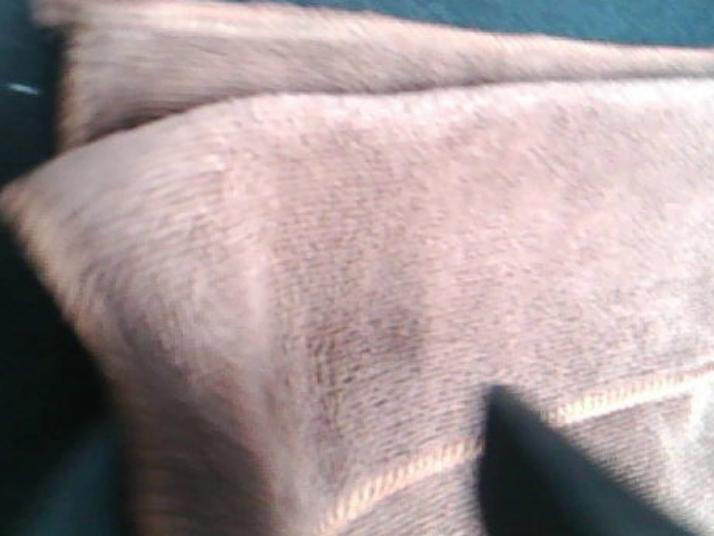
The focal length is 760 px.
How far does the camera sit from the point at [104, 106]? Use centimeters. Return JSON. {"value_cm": 11.3}
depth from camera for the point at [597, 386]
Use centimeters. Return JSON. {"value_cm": 19.1}
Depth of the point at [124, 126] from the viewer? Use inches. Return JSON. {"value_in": 4.5}
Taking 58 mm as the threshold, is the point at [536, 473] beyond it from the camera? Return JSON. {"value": true}
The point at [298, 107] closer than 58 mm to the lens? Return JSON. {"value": false}
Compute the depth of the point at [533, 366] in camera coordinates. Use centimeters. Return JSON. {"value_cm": 17.7}
